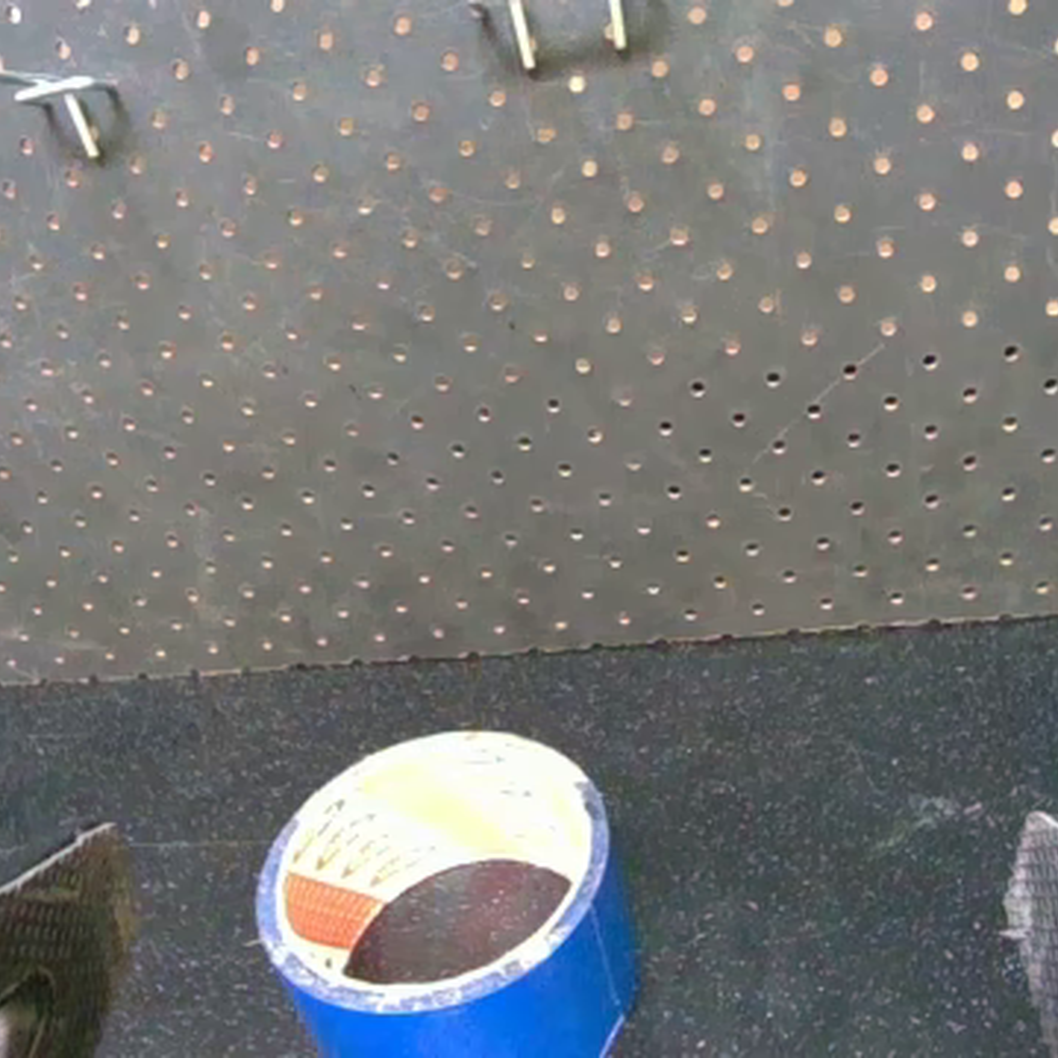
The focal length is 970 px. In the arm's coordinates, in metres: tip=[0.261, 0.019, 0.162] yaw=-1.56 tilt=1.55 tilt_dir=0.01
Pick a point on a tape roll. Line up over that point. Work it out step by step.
Tape roll: pixel (451, 900)
Going straight down, the gripper lands: below the picture
Offset right in the picture ≈ -0.066 m
Offset up in the picture ≈ 0.125 m
Picture right, in the arm's axes = (cos(yaw), sin(yaw)) = (cos(-1.56), sin(-1.56)) = (0.011, -1.000)
Picture up, in the arm's axes = (-sin(yaw), cos(yaw)) = (1.000, 0.011)
Move = offset right × picture right + offset up × picture up = -0.066 × (0.011, -1.000) + 0.125 × (1.000, 0.011) = (0.124, 0.067) m
Goal = tip + move = (0.261, 0.019) + (0.124, 0.067) = (0.385, 0.086) m
Distance to move = √(0.124² + 0.067²) = 0.141 m
Lined up before the move (within 0.02 m)? 0.141 ≥ 0.02, so no
